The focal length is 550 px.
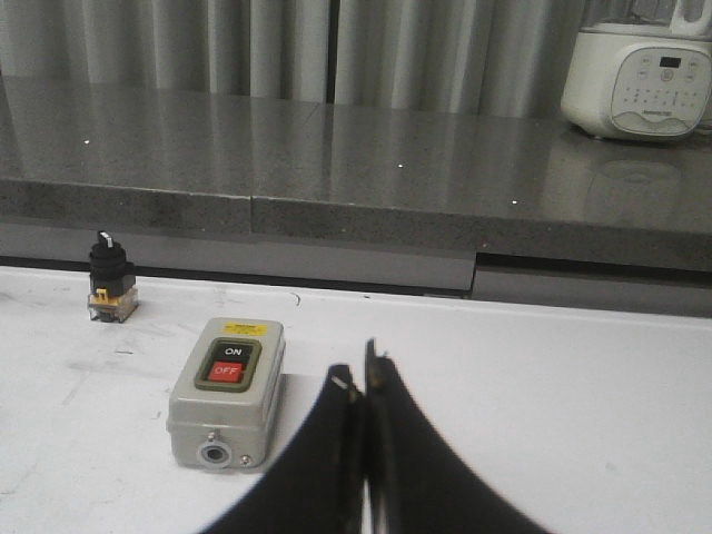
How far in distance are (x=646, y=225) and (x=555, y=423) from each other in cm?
23.3

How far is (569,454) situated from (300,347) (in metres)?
0.22

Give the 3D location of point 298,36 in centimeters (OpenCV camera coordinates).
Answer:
(-10.4, -42.2, 106.7)

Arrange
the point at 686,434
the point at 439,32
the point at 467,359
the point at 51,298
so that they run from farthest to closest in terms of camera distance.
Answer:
the point at 439,32 → the point at 51,298 → the point at 467,359 → the point at 686,434

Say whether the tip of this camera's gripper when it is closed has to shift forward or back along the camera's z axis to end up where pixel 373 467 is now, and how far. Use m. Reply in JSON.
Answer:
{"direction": "back", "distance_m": 0.024}

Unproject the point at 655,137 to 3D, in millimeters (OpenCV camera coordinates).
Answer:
(466, -179, 849)

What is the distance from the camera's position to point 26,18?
106.0cm

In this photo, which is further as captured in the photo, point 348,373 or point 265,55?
point 265,55

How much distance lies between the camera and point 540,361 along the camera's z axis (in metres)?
0.47

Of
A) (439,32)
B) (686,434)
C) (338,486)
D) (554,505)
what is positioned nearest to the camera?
(338,486)

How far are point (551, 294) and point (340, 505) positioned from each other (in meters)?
0.53

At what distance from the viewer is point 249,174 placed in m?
0.58

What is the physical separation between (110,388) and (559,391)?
0.34 meters

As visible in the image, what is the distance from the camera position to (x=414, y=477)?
2.83 inches

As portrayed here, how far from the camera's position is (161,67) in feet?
3.52

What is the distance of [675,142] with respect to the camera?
3.030 ft

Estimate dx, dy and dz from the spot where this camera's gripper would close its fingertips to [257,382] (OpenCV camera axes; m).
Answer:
(-0.061, 0.046, 0.216)

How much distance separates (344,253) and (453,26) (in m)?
0.69

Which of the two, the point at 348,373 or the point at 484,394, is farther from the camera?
the point at 484,394

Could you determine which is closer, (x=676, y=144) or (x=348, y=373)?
(x=348, y=373)

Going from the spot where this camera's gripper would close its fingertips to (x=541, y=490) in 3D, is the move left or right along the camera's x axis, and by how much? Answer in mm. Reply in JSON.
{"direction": "right", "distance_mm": 112}

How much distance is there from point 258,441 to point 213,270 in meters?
0.27

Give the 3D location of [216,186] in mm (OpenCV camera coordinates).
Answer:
(-134, -66, 538)

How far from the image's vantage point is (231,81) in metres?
1.10

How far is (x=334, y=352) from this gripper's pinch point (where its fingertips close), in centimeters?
34.4

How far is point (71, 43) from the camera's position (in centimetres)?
110.4

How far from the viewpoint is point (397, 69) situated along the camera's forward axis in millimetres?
1063
